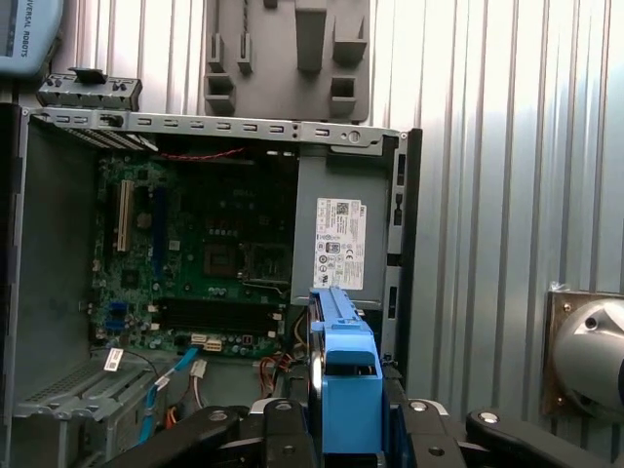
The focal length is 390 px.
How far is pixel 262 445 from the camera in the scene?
9.6 centimetres

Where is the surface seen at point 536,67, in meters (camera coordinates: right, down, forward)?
(0.291, -0.221, 0.493)

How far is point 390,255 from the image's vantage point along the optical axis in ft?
1.069

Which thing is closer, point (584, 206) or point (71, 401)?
point (71, 401)

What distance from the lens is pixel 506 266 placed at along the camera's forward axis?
19.37 inches

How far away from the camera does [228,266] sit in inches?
18.68

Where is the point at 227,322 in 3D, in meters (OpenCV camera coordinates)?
(-0.103, 0.102, 0.472)

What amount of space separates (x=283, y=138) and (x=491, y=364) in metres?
0.393

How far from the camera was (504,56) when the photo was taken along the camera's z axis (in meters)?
0.493

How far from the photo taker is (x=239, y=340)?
470 mm

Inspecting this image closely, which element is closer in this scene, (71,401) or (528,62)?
(71,401)

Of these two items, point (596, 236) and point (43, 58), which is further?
point (596, 236)

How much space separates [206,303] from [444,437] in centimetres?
41.1

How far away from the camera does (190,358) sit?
440mm

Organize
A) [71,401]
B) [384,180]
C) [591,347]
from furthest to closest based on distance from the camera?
1. [591,347]
2. [71,401]
3. [384,180]

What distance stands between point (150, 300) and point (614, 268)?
592mm

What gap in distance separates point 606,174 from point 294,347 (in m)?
0.457

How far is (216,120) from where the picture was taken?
319mm

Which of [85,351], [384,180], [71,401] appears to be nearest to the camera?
[384,180]

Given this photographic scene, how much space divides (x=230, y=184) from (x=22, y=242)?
21.8 centimetres

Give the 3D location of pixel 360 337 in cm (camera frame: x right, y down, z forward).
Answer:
(1.8, 3.6, 14.1)

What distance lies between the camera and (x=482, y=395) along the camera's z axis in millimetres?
493

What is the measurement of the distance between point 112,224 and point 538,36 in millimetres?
592
